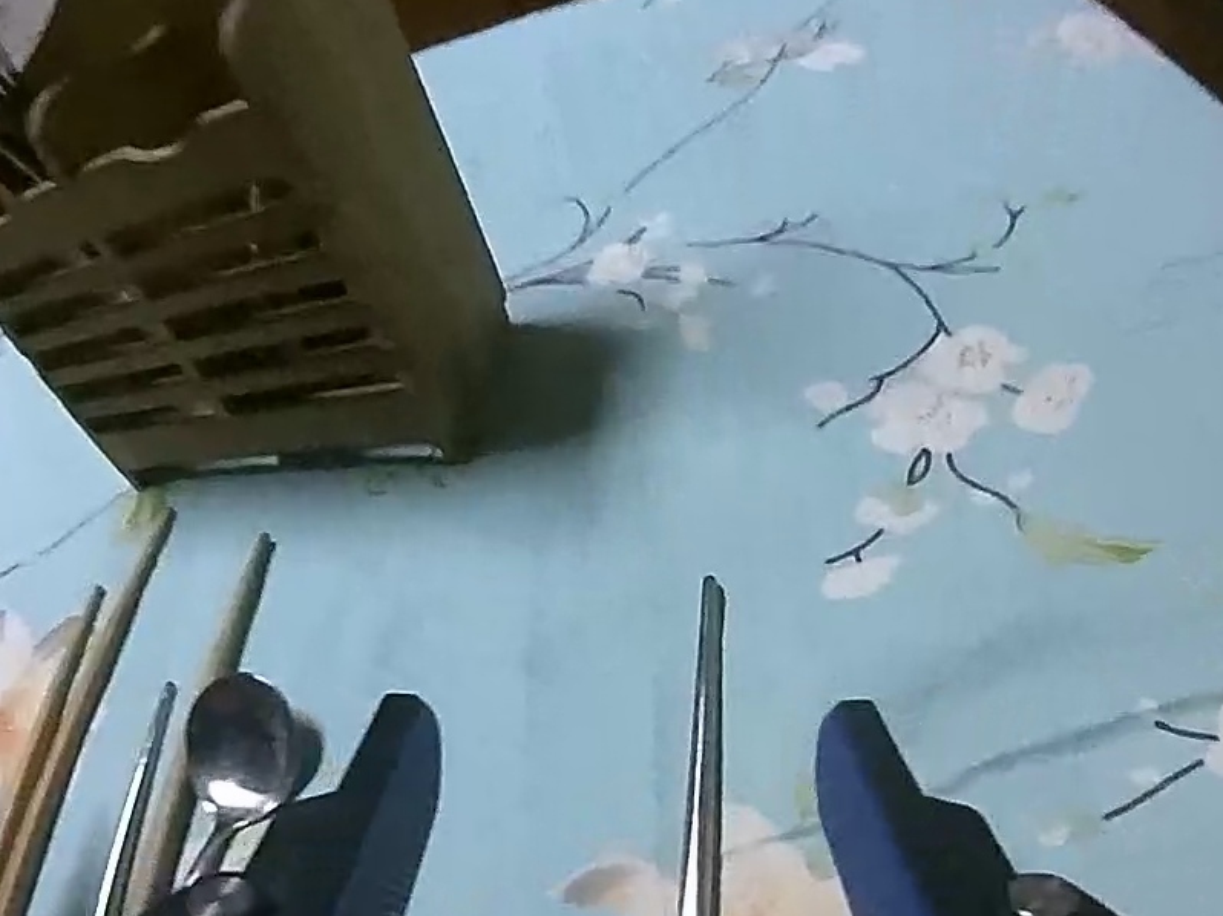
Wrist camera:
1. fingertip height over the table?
0.053 metres
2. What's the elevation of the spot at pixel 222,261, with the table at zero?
0.076 metres
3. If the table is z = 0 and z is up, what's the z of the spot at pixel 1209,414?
0.000 metres
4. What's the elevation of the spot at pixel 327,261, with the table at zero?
0.069 metres
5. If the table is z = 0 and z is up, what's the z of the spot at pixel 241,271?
0.073 metres
